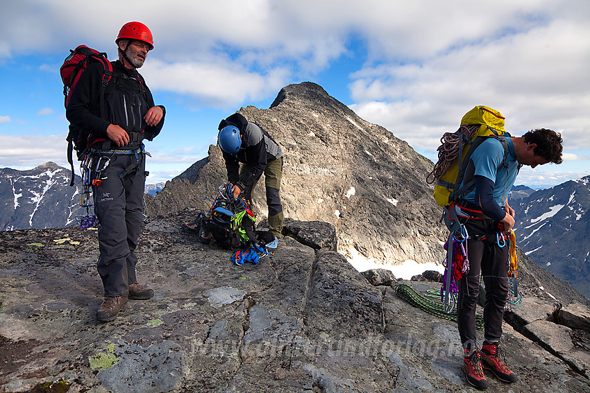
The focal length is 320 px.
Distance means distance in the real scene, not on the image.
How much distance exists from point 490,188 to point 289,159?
4285cm

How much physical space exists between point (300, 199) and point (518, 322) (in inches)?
1464

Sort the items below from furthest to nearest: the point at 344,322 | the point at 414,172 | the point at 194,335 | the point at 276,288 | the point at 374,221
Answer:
the point at 414,172 → the point at 374,221 → the point at 276,288 → the point at 344,322 → the point at 194,335

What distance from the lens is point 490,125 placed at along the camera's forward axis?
3.34 meters

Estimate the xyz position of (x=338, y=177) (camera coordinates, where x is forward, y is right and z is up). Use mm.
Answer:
(48156, 6450, 2889)

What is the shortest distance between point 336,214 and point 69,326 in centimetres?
4222

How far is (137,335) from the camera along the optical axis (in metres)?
3.37

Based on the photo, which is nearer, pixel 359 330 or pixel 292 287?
pixel 359 330

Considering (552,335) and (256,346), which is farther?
(552,335)

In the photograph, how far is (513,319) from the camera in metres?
5.17

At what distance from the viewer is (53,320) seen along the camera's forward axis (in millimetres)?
3533

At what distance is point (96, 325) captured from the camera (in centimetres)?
350

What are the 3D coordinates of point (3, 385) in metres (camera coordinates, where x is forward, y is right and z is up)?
(2.53, -2.28, -1.48)

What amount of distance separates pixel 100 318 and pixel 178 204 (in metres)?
27.7

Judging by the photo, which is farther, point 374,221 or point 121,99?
point 374,221

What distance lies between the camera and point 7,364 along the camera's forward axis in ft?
9.16

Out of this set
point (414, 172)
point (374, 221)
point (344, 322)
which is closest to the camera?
point (344, 322)

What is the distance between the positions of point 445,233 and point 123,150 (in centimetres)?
5328

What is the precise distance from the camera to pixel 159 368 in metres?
3.04

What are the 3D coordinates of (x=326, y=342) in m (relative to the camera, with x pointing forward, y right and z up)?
(3.80, 0.37, -1.72)

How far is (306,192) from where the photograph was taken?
143 ft

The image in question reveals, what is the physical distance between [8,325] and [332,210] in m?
42.3

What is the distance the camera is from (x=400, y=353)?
3789 millimetres
